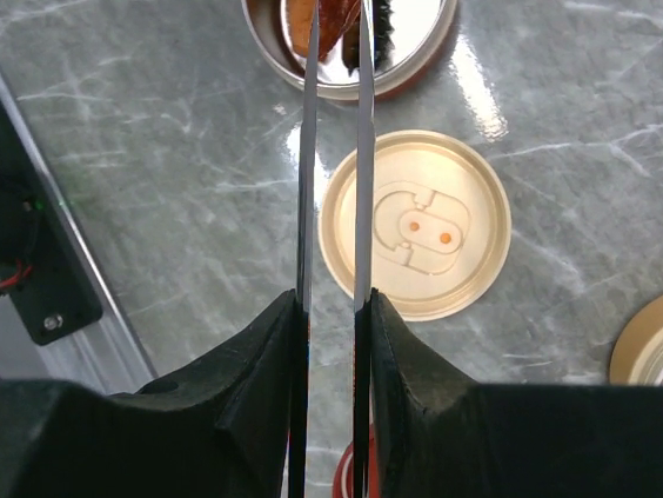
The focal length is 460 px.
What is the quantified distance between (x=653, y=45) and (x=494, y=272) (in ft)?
0.50

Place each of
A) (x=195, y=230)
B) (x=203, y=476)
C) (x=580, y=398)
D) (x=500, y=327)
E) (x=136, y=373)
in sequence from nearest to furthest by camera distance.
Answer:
(x=580, y=398)
(x=203, y=476)
(x=500, y=327)
(x=195, y=230)
(x=136, y=373)

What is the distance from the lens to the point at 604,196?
0.27 meters

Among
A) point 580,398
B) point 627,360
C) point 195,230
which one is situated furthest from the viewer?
point 195,230

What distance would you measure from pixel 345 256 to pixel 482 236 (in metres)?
0.09

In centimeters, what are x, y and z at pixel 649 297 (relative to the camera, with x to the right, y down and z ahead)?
(19.1, 2.9, 26.9)

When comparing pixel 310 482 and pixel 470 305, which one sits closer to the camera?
pixel 470 305

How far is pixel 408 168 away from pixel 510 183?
0.207 ft

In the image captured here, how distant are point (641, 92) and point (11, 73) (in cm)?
43.5

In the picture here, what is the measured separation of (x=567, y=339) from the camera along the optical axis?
0.28 m

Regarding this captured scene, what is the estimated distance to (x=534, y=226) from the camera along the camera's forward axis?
0.28m

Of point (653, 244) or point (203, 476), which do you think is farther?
point (653, 244)

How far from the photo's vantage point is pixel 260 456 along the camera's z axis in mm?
88

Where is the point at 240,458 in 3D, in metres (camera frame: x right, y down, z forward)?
(-0.014, 0.033, 0.074)

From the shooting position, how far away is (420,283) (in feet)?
0.96

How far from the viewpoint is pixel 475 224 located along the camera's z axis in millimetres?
278

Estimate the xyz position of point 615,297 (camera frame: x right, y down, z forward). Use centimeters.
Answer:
(17.3, 2.9, 27.3)

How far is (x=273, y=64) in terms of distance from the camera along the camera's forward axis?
0.25 metres

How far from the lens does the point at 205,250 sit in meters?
0.34

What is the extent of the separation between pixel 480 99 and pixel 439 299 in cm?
12.5

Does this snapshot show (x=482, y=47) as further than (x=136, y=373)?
No

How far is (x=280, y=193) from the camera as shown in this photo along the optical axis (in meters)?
0.32

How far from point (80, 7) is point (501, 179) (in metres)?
0.32
